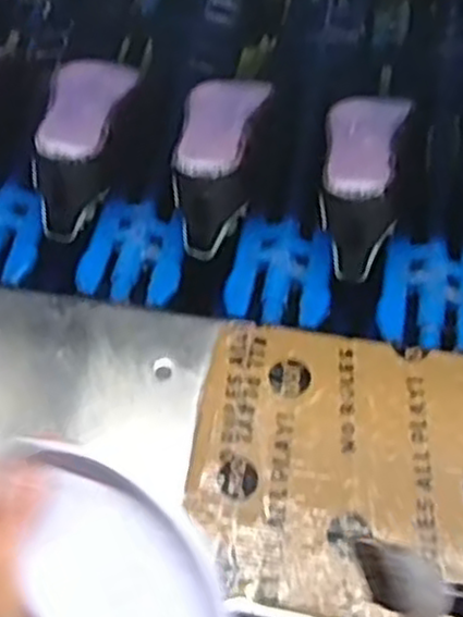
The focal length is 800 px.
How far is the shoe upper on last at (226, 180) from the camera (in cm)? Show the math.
Endpoints: (235, 79), (194, 258)
Physical size ≈ 17.3 cm
Apparent size = √((235 - 194)² + (258 - 79)²) = 184 px
Depth = focal length · physical size / apparent size = 800 · 17.3 / 184 = 75.2 cm
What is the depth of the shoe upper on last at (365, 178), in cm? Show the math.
Endpoints: (372, 97), (344, 281)
Physical size ≈ 17.1 cm
Apparent size = √((372 - 344)² + (281 - 97)²) = 186 px
Depth = focal length · physical size / apparent size = 800 · 17.1 / 186 = 73.5 cm
